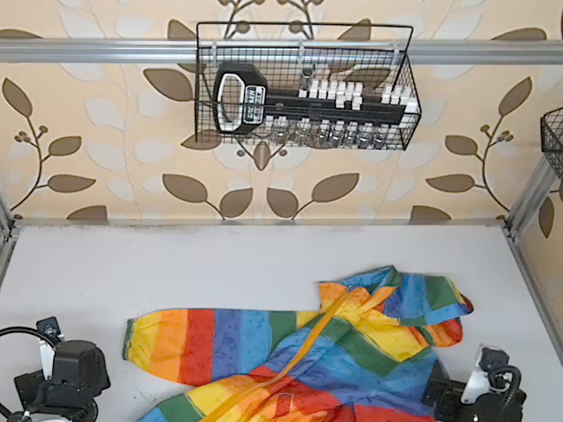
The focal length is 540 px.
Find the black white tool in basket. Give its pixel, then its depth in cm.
(243, 102), 84.9 cm
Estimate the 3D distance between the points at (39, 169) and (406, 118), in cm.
75.4
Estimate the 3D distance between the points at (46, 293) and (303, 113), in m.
0.628
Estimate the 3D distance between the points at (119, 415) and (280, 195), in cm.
60.5
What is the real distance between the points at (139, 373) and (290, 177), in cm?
52.8
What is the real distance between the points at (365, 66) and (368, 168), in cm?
25.5
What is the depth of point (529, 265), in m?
1.204
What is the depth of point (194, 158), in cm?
112.3
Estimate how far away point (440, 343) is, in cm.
101.0
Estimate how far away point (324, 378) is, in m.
0.937
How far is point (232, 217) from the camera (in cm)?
126.3
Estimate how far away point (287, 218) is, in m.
1.257
